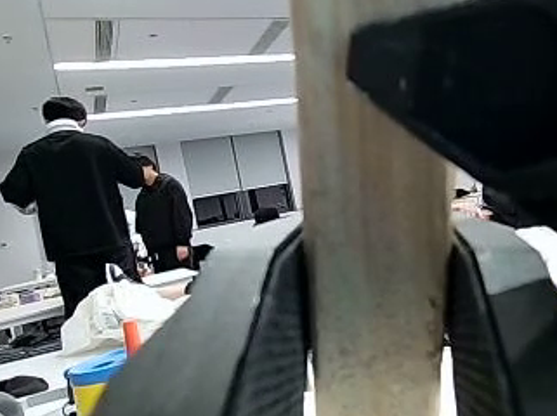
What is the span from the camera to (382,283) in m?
0.082

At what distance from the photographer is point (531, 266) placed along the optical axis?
69mm

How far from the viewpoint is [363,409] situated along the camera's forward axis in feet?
0.300

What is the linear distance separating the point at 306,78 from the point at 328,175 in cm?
1.4

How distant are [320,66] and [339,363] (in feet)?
0.161

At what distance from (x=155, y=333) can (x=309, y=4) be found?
1.83 inches

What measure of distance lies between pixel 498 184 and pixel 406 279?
30 mm

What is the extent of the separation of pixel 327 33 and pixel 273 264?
0.111 feet

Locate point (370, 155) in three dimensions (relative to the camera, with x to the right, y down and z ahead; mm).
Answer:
(13, -8, 75)

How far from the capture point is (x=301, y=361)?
0.084 m

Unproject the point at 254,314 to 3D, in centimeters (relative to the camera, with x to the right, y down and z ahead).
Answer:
(-0.3, 1.4, 6.8)

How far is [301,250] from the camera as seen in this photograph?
86 millimetres

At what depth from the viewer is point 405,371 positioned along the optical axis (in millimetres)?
88

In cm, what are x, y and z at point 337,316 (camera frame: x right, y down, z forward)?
(1.0, 1.8, 8.5)

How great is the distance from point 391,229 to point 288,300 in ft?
0.061

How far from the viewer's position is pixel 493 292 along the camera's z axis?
66 mm

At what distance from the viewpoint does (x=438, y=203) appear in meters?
0.076

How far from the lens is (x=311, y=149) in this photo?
0.251ft
